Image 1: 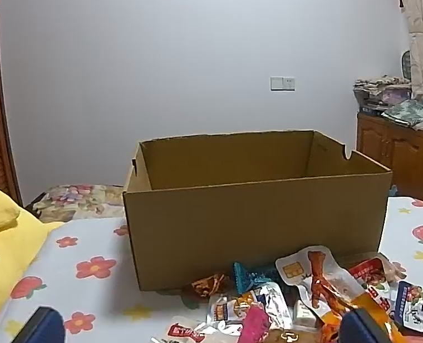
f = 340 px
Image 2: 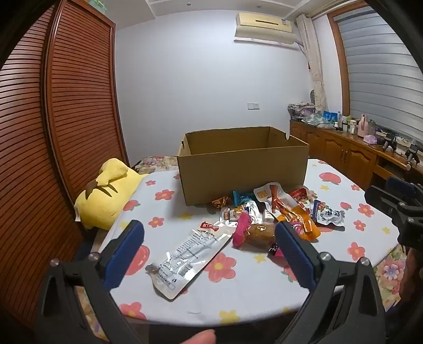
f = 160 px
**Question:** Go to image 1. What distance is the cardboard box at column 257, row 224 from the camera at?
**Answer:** Along the camera's viewing axis, the cardboard box at column 257, row 224 is 36 cm out.

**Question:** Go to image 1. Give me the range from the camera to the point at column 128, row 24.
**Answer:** Measured from the camera, the point at column 128, row 24 is 204 cm away.

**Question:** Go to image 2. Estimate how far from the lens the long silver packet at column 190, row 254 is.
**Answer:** The depth of the long silver packet at column 190, row 254 is 23 cm.

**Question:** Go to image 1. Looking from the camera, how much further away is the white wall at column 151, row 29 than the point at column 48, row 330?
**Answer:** Seen from the camera, the white wall at column 151, row 29 lies further off than the point at column 48, row 330 by about 198 cm.

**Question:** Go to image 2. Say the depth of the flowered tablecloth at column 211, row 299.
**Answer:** The flowered tablecloth at column 211, row 299 appears at a camera distance of 17 cm.

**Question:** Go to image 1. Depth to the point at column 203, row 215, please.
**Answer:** The range from the camera to the point at column 203, row 215 is 35 cm.

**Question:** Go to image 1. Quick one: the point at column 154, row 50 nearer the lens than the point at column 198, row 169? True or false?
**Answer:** False

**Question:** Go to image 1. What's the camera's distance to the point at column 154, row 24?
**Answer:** The point at column 154, row 24 lies at roughly 207 cm from the camera.

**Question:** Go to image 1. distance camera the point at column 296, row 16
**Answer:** From the lens, the point at column 296, row 16 is about 215 cm away.

